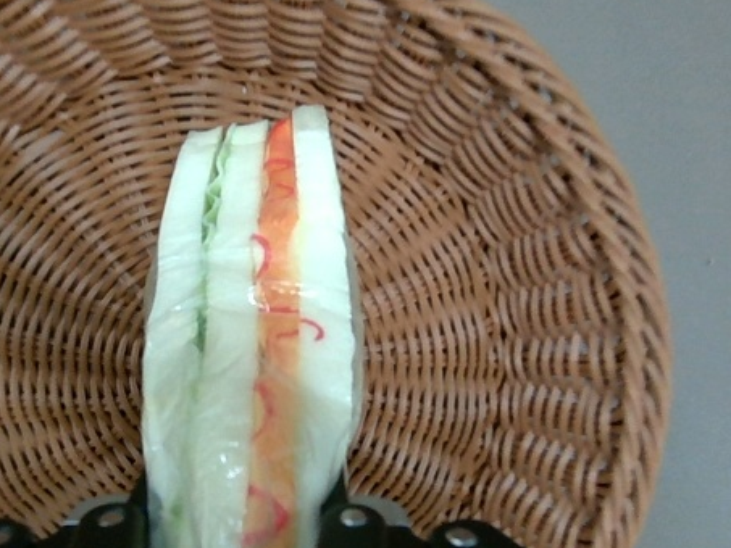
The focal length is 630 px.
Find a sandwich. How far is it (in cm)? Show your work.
Position in the image: (254, 344)
Endpoints: (142, 377), (362, 377)
Apparent size = 362 − 142 = 220 px
Physical size ≈ 4.9 cm
Distance from the camera = focal length × physical size ÷ apparent size = 630 × 4.9 ÷ 220 = 14.0 cm
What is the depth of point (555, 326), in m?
0.22
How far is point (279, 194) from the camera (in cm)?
15.6
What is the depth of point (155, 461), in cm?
13.3
